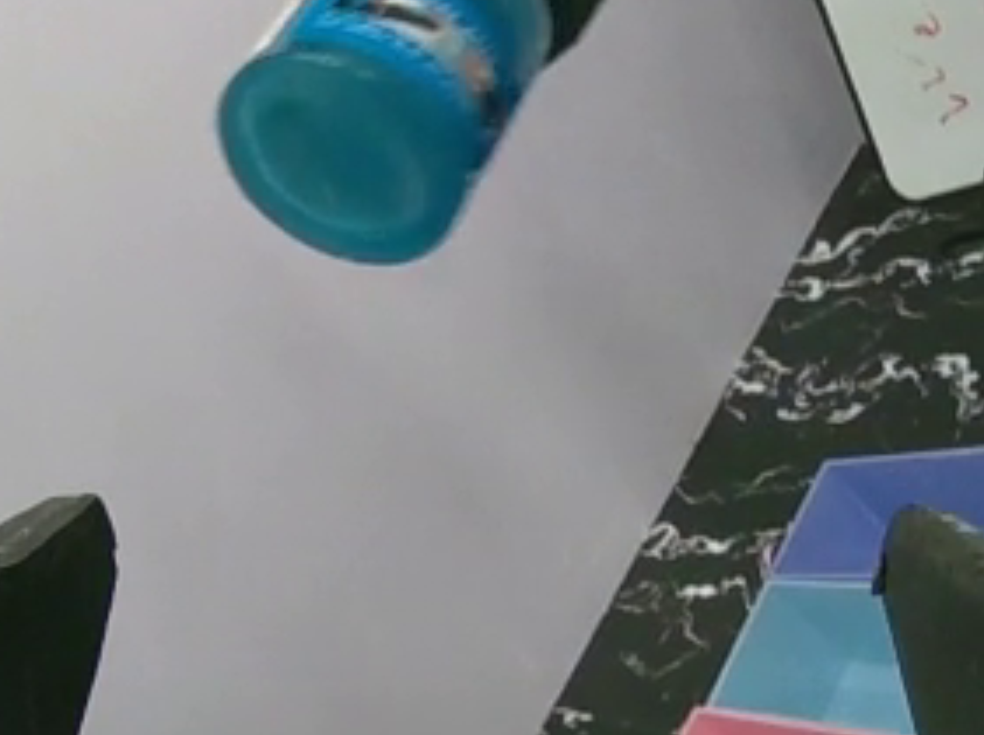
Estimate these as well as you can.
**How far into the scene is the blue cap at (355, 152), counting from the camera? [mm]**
around 312mm

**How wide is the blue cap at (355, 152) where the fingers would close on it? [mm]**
around 60mm

